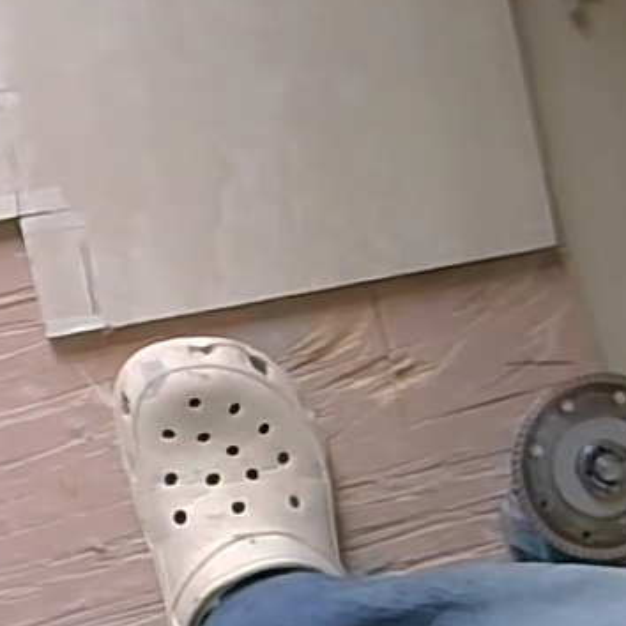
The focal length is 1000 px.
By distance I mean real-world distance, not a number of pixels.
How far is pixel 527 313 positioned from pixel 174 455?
244 millimetres

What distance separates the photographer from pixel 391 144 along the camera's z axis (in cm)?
62.1

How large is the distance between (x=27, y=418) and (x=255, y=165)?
207mm

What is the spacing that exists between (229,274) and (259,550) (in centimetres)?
16.6

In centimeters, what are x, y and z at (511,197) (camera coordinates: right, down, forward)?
(11.7, -7.1, 63.9)

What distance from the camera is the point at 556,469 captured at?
567 millimetres

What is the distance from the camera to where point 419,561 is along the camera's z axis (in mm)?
645

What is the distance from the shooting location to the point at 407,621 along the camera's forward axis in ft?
1.222

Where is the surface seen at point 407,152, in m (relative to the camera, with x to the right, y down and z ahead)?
(0.055, -0.097, 0.624)

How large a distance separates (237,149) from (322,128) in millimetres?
53

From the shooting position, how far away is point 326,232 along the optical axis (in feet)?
2.024

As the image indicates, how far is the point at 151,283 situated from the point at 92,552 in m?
0.167

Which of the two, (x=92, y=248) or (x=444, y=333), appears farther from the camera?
(x=444, y=333)

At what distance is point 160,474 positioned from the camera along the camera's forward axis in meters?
0.562

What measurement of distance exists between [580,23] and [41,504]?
45.8 centimetres

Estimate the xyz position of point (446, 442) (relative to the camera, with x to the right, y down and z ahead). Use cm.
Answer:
(8.1, 8.1, 65.5)

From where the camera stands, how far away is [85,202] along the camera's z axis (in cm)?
58.2

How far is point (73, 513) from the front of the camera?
593mm

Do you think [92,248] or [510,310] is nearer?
[92,248]

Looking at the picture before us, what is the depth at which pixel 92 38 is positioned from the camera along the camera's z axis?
1.914 feet
